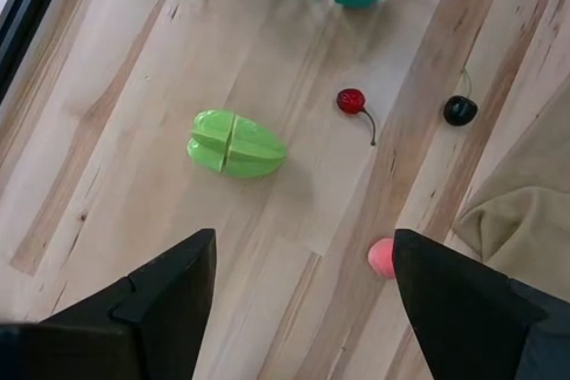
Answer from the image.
Prompt: Suppose the dark ball is to be moved into the red cherry near [350, 99]'s column of the photo. Is the needed shift toward the left?
Response: yes

Prompt: Suppose the camera were aimed squarely at the red cherry near [350, 99]. Which way, left or right, should it pan to center the dark ball?
Response: right

